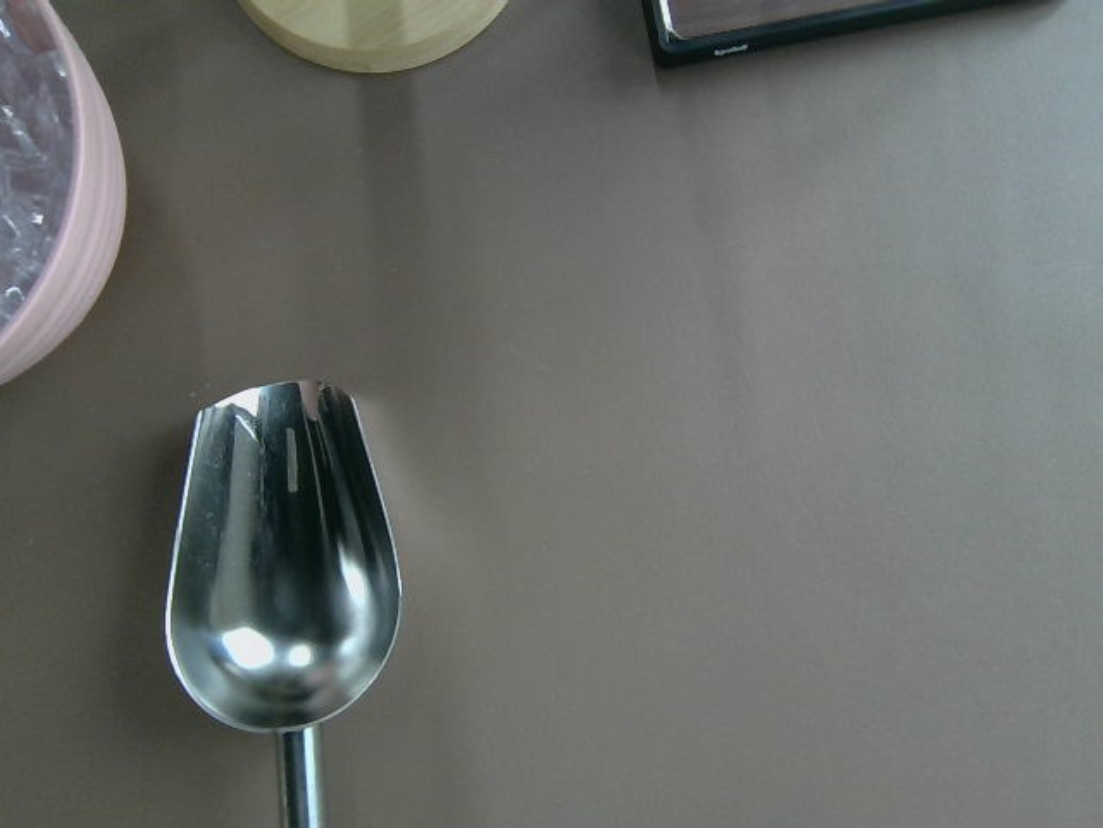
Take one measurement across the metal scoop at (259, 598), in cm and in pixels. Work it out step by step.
Physical size ≈ 9.8 cm
Endpoints: (167, 585), (399, 619)
Apparent size = √((399 − 167)² + (619 − 585)²) = 234 px
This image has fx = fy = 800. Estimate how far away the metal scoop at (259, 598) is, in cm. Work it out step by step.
Distance from the camera = focal length × physical size ÷ apparent size = 800 × 9.8 ÷ 234 = 33.5 cm
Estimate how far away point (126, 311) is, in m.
0.370
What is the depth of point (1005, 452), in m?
0.370
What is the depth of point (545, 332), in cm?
37.1
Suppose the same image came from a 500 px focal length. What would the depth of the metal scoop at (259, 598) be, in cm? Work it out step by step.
Distance from the camera = focal length × physical size ÷ apparent size = 500 × 9.8 ÷ 234 = 20.9 cm
